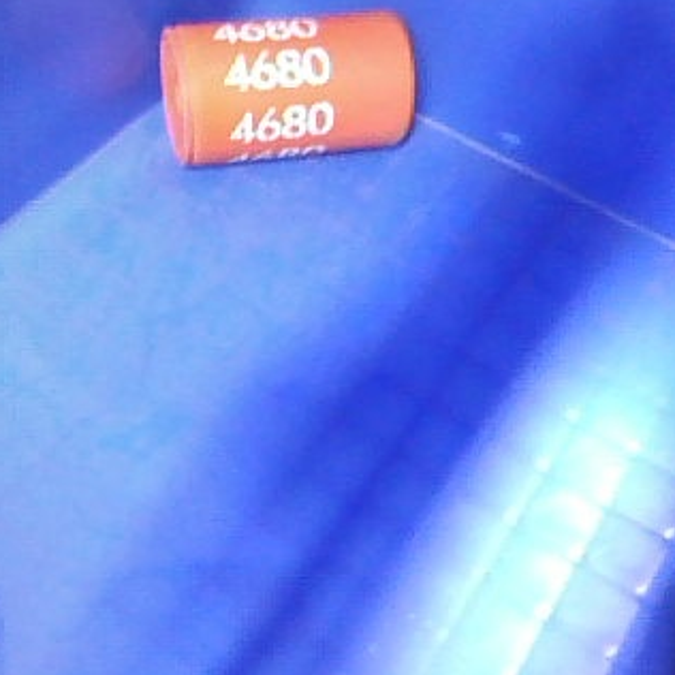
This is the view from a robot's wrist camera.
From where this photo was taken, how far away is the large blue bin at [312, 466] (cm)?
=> 32.4
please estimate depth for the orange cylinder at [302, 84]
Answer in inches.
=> 15.2
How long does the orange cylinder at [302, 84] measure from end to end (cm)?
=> 8.9
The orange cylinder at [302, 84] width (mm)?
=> 50
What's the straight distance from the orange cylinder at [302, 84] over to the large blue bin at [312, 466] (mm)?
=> 148
